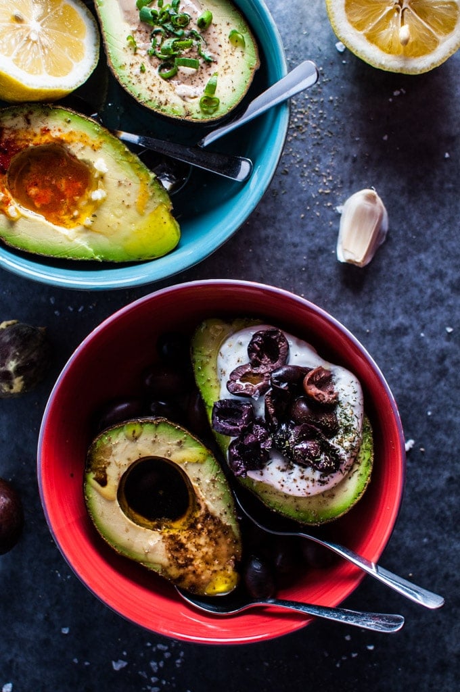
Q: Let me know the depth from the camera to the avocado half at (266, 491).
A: Roughly 16.7in
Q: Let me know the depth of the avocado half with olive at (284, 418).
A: Roughly 16.6in
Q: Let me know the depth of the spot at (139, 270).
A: Roughly 16.8in
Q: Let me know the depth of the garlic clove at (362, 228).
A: Roughly 18.4in
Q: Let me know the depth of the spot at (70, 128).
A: Roughly 16.7in
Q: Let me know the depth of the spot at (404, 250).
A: Roughly 18.9in
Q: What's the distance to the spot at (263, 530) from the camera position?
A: Roughly 17.3in
